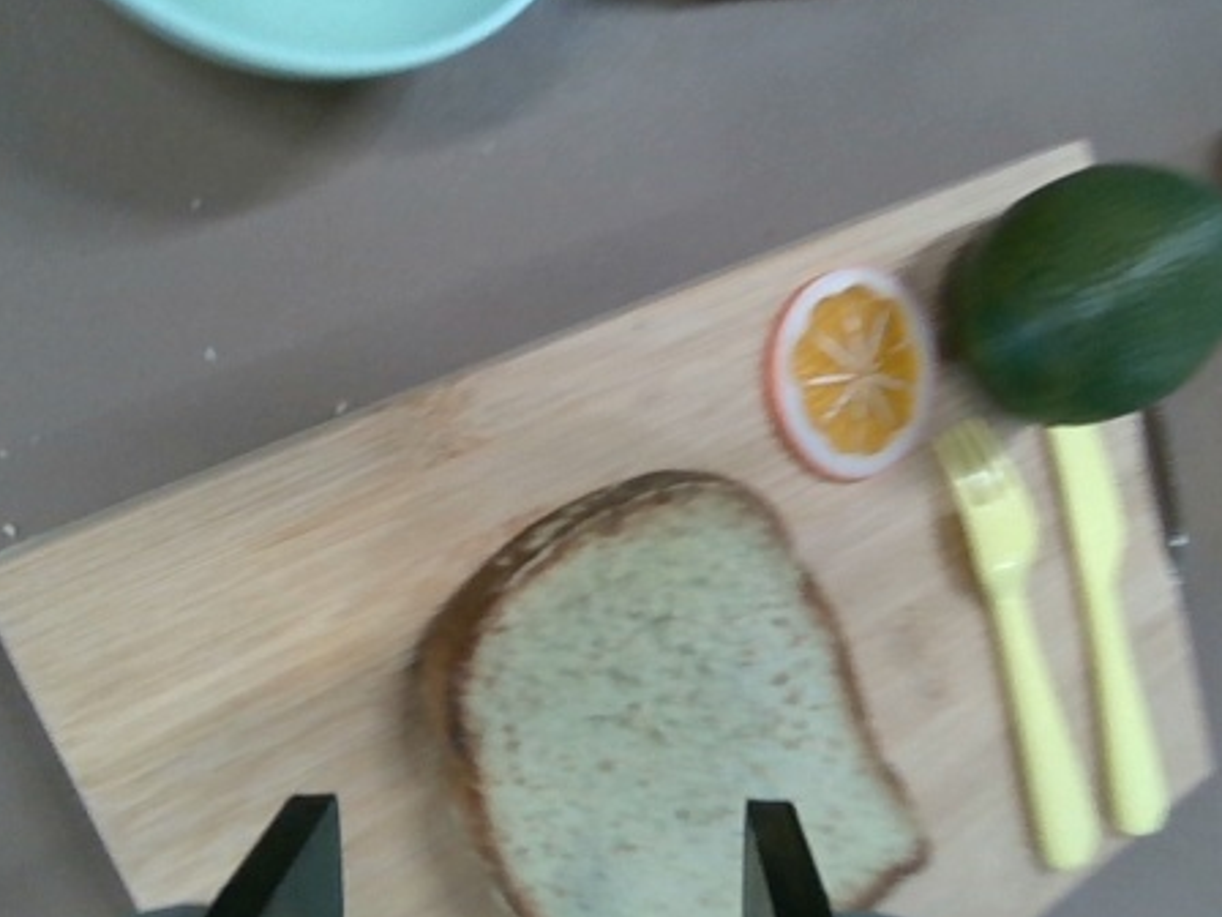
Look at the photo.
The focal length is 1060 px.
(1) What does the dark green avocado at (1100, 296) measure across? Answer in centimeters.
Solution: 8.2 cm.
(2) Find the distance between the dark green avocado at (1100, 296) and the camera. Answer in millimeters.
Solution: 265 mm.
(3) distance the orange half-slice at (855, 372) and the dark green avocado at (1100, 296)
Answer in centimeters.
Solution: 6.5 cm.
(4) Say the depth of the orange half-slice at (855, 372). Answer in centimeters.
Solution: 29.3 cm.
